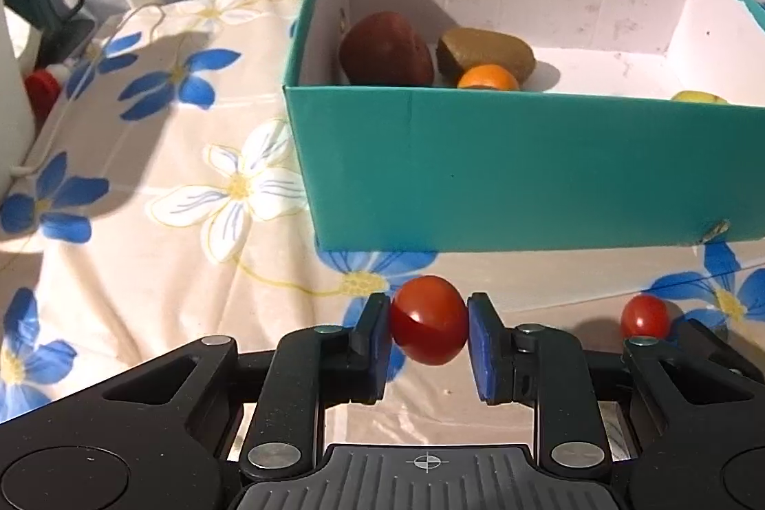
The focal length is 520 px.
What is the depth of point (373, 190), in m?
0.235
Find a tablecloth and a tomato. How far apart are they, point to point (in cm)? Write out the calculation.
Tablecloth: at (162, 250), depth ~ 26.7 cm
Tomato: at (428, 327), depth ~ 13.0 cm
Offset in the image plane ~ 15.2 cm
Depth offset = 26.7 - 13.0 = 13.7 cm
Straight-line distance = sqrt(offset in the image plane**2 + depth offset**2) = sqrt(15.2**2 + 13.7**2) = 20.5 cm
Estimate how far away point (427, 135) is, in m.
0.209
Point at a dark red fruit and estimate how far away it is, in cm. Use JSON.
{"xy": [386, 50], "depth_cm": 30.7}
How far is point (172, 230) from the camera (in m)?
0.277
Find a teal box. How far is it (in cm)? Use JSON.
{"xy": [562, 168], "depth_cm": 22.4}
